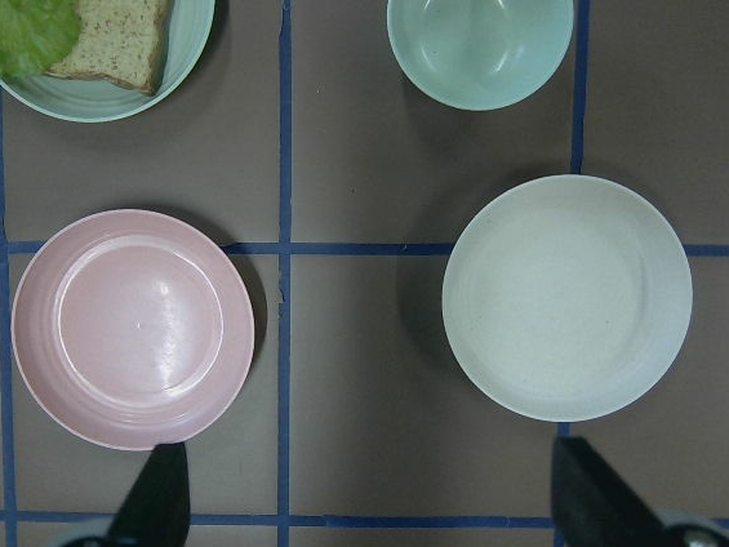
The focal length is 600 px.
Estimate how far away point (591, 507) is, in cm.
12.4
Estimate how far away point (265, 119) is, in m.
0.504
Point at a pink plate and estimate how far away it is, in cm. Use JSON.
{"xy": [133, 314], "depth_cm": 51.9}
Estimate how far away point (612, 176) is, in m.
0.501
